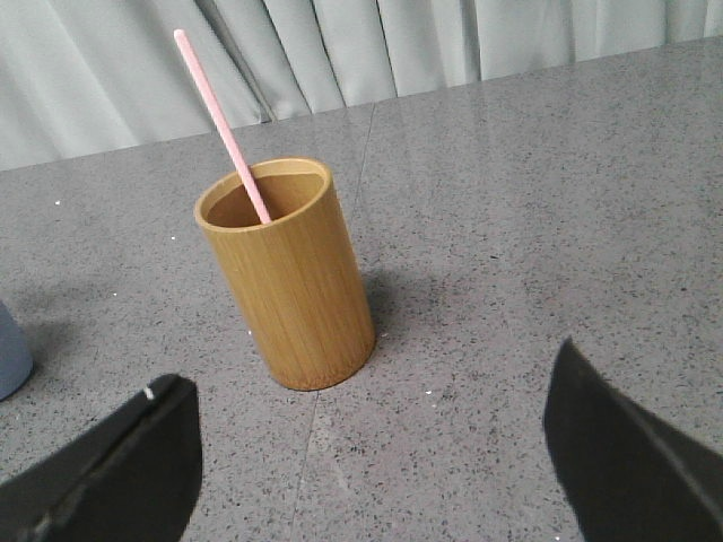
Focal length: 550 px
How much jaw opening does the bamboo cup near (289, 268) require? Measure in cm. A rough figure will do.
7
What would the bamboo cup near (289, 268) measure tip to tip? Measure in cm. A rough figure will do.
15
